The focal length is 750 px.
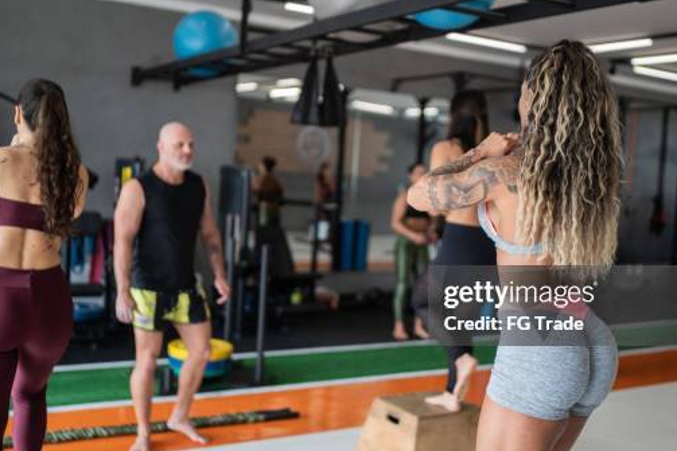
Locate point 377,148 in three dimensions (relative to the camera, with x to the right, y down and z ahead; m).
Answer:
(0.49, -0.95, 9.31)

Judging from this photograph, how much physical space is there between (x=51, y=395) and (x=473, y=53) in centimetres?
627

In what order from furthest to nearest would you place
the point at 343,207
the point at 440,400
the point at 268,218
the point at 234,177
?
the point at 343,207
the point at 268,218
the point at 234,177
the point at 440,400

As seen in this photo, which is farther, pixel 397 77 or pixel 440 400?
pixel 397 77

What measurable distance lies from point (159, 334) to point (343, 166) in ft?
17.3

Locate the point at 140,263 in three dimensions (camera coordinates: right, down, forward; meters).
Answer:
(-0.92, 0.18, 3.52)

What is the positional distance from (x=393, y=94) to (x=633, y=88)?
3705 mm

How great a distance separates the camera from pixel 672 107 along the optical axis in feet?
31.4

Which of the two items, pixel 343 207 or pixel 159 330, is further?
pixel 343 207

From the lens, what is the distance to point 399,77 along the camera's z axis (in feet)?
27.8

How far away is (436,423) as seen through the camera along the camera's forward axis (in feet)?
10.8

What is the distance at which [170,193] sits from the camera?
11.5 feet

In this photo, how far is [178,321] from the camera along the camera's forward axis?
3610 mm

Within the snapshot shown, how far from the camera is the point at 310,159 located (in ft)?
28.9

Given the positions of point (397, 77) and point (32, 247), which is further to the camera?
point (397, 77)

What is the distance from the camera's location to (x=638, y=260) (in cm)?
1057

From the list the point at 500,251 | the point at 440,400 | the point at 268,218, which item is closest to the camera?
the point at 500,251

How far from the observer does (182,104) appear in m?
7.06

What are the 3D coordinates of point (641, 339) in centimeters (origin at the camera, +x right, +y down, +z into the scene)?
(289, 109, 711)

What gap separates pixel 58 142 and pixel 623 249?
30.4ft

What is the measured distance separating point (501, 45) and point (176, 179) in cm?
534

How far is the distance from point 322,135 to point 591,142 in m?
7.27

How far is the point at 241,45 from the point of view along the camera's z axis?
4926mm
